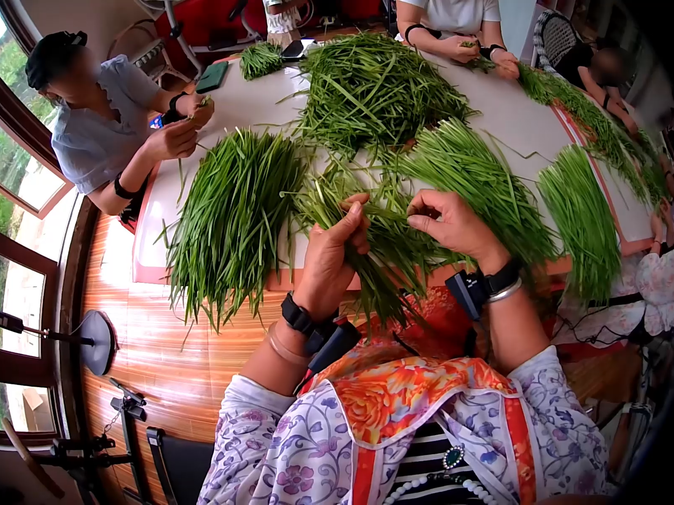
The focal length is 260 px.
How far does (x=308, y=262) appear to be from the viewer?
0.312 metres

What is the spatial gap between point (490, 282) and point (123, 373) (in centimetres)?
172.2

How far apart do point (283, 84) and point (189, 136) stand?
0.305 metres

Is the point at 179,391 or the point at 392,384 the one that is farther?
the point at 179,391

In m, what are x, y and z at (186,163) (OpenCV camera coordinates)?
(-0.334, -0.199, 0.483)

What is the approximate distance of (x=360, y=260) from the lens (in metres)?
0.345

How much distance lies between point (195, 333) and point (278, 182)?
1.008 meters

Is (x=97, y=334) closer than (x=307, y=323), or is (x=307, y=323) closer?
(x=307, y=323)

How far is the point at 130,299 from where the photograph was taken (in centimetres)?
115.7

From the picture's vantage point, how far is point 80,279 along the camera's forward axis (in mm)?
1185

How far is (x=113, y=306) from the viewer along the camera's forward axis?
1144 mm

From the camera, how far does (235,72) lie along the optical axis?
0.626 metres

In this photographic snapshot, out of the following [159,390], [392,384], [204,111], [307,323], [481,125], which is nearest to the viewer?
[392,384]

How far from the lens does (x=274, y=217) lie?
40.6 cm

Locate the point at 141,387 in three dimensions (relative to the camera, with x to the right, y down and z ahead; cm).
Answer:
(-104.9, 77.3, 97.1)

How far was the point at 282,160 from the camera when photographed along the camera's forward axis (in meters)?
0.432

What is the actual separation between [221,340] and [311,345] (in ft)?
3.188

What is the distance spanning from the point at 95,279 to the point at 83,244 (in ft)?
1.214

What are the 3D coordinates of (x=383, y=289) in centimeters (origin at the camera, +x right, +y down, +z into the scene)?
(6.8, 5.3, 36.8)

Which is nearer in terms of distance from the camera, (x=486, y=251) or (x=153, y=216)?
(x=486, y=251)

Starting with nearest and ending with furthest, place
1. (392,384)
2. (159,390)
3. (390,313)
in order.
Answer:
(392,384) < (390,313) < (159,390)

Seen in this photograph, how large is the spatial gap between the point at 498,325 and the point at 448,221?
16.6 cm

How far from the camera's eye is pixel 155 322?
110.2 cm
